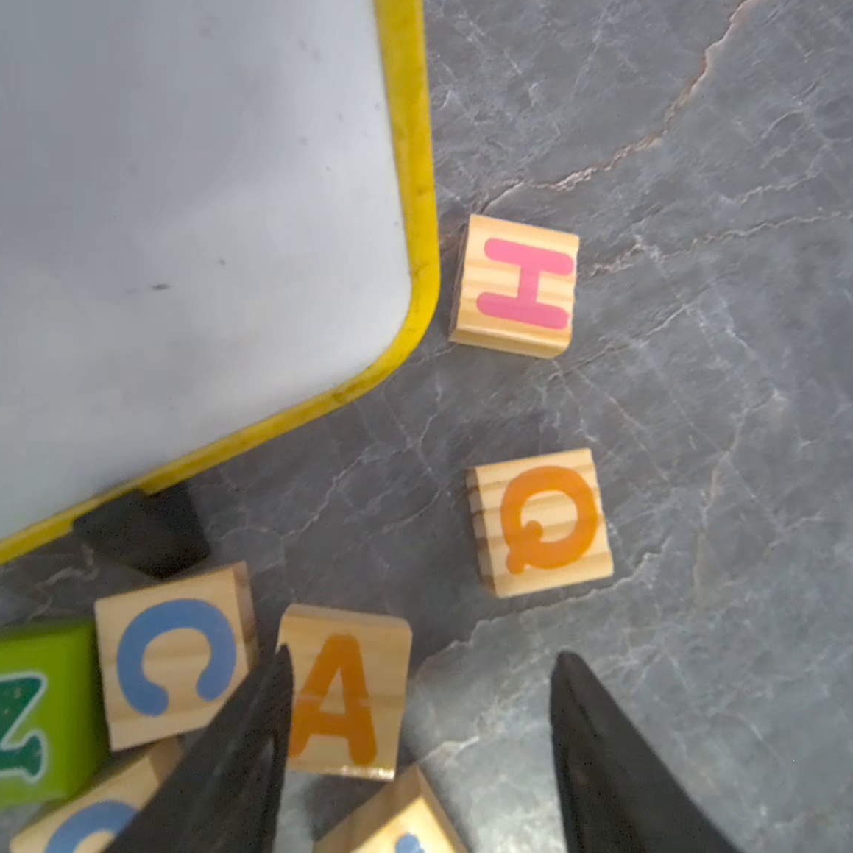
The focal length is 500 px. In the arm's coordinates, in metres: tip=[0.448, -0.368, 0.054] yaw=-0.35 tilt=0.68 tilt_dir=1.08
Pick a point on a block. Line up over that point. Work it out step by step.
Block: at (347, 703)
Spot straight below the gripper: (397, 660)
Offset right in the image ~ -0.011 m
Offset up in the image ~ -0.008 m
Image right, in the arm's axes = (cos(yaw), sin(yaw)) = (cos(-0.35), sin(-0.35)) = (0.939, -0.343)
Image up, in the arm's axes = (-sin(yaw), cos(yaw)) = (0.343, 0.939)
Move = offset right * image right + offset up * image up = -0.011 * (0.939, -0.343) + (-0.008) * (0.343, 0.939) = (-0.013, -0.004) m
Goal = tip + move = (0.448, -0.368) + (-0.013, -0.004) = (0.435, -0.372) m
Distance to move = sqrt((-0.013)**2 + (-0.004)**2) = 0.014 m
Lined up before moving (within 0.02 m)? 0.014 < 0.02, so yes
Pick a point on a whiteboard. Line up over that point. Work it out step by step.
Whiteboard: at (39, 238)
Spot straight below the gripper: (397, 660)
Offset right in the image ~ -0.053 m
Offset up in the image ~ 0.063 m
Image right, in the arm's axes = (cos(yaw), sin(yaw)) = (cos(-0.35), sin(-0.35)) = (0.939, -0.343)
Image up, in the arm's axes = (-sin(yaw), cos(yaw)) = (0.343, 0.939)
Move = offset right * image right + offset up * image up = -0.053 * (0.939, -0.343) + 0.063 * (0.343, 0.939) = (-0.028, 0.077) m
Goal = tip + move = (0.448, -0.368) + (-0.028, 0.077) = (0.420, -0.291) m
Distance to move = sqrt((-0.028)**2 + 0.077**2) = 0.082 m
Lined up before moving (within 0.02 m)? 0.082 >= 0.02, so no
